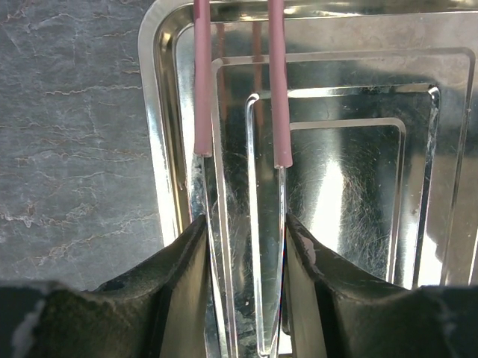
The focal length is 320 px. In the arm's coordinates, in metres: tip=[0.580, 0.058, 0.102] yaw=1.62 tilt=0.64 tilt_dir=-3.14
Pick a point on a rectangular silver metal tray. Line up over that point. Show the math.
Rectangular silver metal tray: pixel (418, 72)
Where the gripper would land: (244, 178)
Error right in the picture ≈ 0.118 m
Error up in the picture ≈ 0.071 m
Picture right, in the arm's axes = (cos(yaw), sin(yaw)) = (cos(1.62), sin(1.62)) = (-0.049, 0.999)
Picture up, in the arm's axes = (-sin(yaw), cos(yaw)) = (-0.999, -0.049)
Move = error right × picture right + error up × picture up = 0.118 × (-0.049, 0.999) + 0.071 × (-0.999, -0.049) = (-0.077, 0.114) m
Goal = tip + move = (0.580, 0.058) + (-0.077, 0.114) = (0.503, 0.172) m
Distance to move = √((-0.077)² + 0.114²) = 0.138 m
Lined up already (within 0.02 m)? 0.138 ≥ 0.02, so no
